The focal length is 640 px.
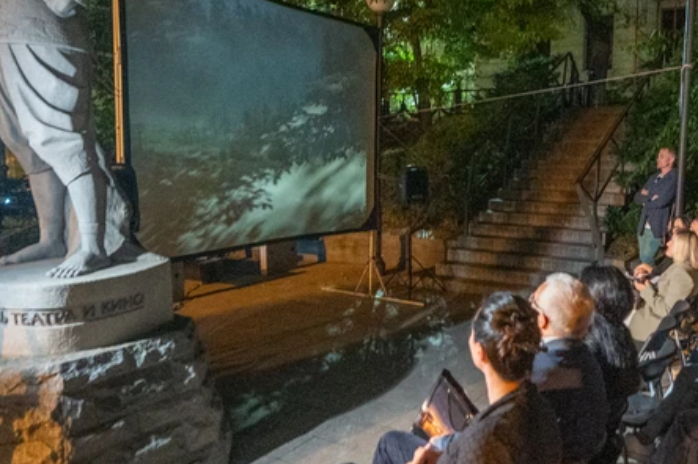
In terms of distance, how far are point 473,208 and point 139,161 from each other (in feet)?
20.8

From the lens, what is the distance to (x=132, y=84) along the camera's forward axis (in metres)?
4.90

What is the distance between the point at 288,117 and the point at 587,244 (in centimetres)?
468

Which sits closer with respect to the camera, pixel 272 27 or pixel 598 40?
pixel 272 27

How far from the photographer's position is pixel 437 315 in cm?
740

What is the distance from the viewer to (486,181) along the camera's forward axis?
1054 centimetres

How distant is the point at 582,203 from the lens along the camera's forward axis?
8602mm

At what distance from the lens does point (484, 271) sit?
882cm

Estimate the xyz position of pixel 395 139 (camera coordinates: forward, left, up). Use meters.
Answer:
(11.28, -0.93, 1.63)

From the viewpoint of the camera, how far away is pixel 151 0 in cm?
489

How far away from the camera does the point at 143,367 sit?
3660mm

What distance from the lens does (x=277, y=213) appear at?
6358 mm

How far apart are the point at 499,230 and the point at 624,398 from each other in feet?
21.8

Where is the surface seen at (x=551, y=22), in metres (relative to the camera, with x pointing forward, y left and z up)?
(9.71, -3.25, 3.31)

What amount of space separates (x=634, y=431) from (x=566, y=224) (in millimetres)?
6111

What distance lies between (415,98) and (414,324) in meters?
6.74

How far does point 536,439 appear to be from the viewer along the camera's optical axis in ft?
5.99

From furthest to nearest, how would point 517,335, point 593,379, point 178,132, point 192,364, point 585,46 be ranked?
1. point 585,46
2. point 178,132
3. point 192,364
4. point 593,379
5. point 517,335

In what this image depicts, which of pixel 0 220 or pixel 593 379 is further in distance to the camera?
pixel 0 220

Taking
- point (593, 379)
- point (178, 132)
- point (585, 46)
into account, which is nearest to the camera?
point (593, 379)

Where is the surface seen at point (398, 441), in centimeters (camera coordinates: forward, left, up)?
(277, -24, -91)

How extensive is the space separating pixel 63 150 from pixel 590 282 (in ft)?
9.20

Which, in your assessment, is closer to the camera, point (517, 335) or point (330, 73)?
point (517, 335)
